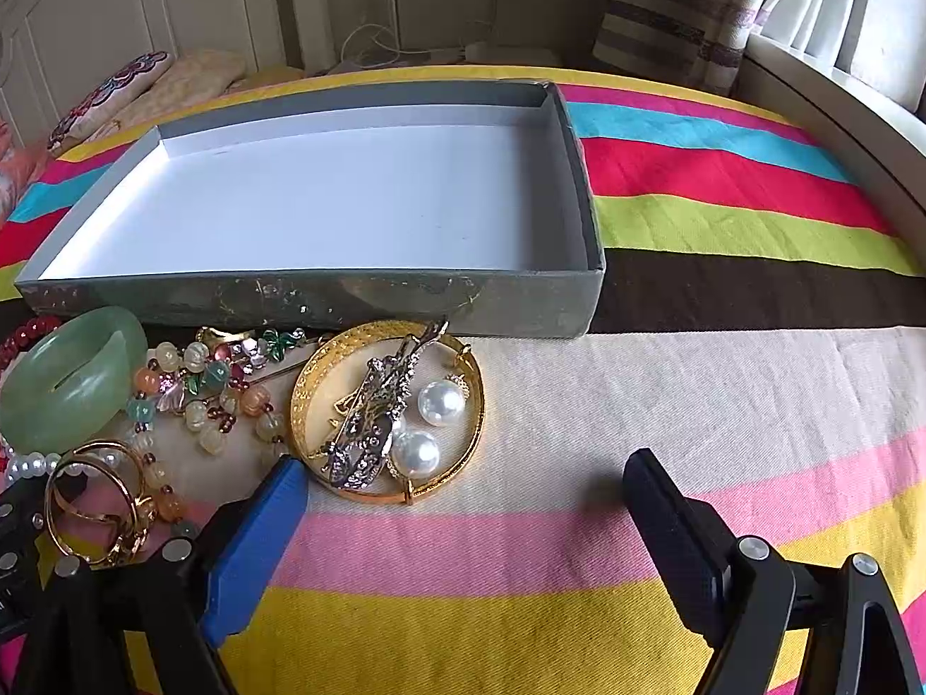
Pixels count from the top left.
the striped bedspread at pixel <492, 636> depth from viewpoint	9.2 cm
farther item, the pearl at pixel <414, 451> vs the box at pixel <422, 199>	the box
the pearl at pixel <414, 451> aperture needed	1.3 cm
